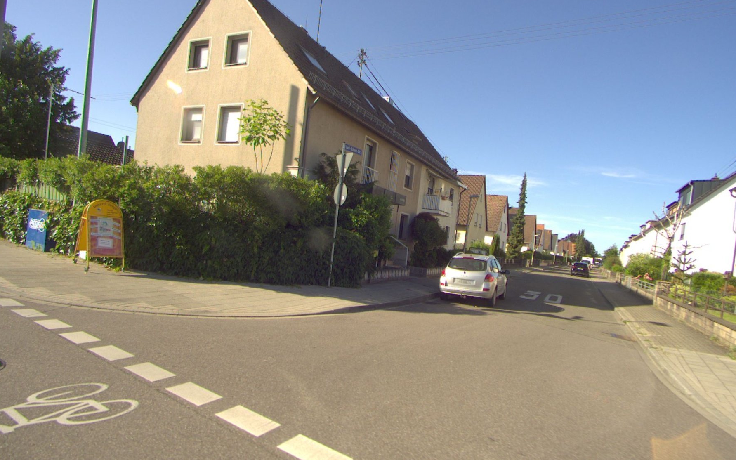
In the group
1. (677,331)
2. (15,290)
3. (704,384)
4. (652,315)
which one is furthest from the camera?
(652,315)

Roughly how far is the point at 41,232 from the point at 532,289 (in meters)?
19.7

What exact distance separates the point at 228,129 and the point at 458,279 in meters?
10.2

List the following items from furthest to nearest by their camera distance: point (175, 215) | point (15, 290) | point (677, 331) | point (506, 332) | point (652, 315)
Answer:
point (652, 315), point (677, 331), point (175, 215), point (506, 332), point (15, 290)

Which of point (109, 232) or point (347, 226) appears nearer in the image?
point (109, 232)

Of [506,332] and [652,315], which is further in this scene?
[652,315]

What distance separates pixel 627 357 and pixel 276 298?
7.07m

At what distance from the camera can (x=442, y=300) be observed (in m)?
12.9

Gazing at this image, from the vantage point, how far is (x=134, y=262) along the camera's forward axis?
943 centimetres

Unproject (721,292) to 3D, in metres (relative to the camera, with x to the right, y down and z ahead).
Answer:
(17.76, 3.02, 20.39)

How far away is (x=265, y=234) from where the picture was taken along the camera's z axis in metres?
9.87

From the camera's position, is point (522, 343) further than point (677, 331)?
No

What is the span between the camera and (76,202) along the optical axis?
391 inches

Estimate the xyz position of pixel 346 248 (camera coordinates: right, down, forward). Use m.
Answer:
(-0.58, 0.50, 11.18)

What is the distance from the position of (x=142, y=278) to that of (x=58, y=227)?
373 centimetres

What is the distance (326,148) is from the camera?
598 inches

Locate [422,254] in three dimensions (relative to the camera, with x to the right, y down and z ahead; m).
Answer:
(2.47, 1.09, 18.40)

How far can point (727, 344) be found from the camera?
9.34 meters

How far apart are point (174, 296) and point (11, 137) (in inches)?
692

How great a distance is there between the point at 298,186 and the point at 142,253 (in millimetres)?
3892

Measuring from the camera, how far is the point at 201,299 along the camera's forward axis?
304 inches

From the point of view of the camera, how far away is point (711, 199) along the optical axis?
3351cm

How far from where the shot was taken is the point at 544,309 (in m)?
13.2
